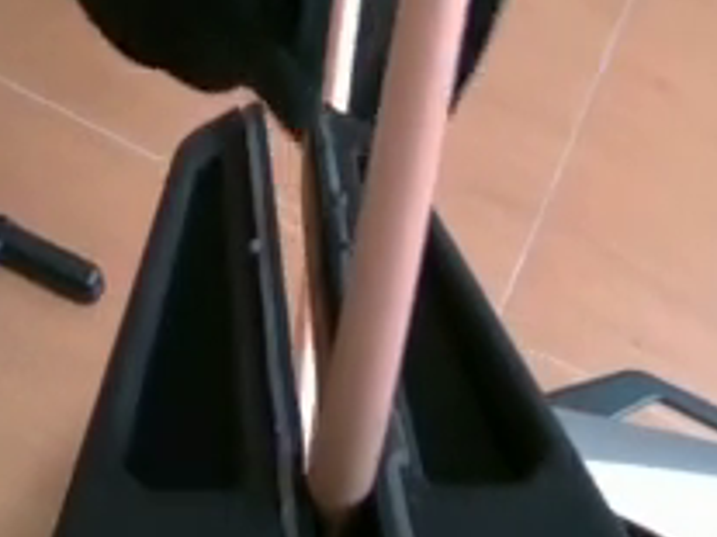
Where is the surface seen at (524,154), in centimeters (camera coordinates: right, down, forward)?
(19.2, -13.9, 139.5)

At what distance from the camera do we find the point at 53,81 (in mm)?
1310

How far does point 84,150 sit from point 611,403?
0.645 m

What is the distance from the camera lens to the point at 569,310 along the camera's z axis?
1.322 metres

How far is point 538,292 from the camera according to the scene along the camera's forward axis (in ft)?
4.354

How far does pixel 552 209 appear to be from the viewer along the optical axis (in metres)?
1.370

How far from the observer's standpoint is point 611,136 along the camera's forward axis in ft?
4.676

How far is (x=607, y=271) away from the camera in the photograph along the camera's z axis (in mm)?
1351

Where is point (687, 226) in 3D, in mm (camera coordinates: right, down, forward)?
(377, -51, 1393)

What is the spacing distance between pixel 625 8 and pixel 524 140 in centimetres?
25.6

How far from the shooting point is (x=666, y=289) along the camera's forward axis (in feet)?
4.440

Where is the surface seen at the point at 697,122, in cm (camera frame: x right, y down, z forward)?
(40.9, -18.1, 145.6)

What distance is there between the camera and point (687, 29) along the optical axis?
1513 mm

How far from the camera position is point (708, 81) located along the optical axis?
4.868ft
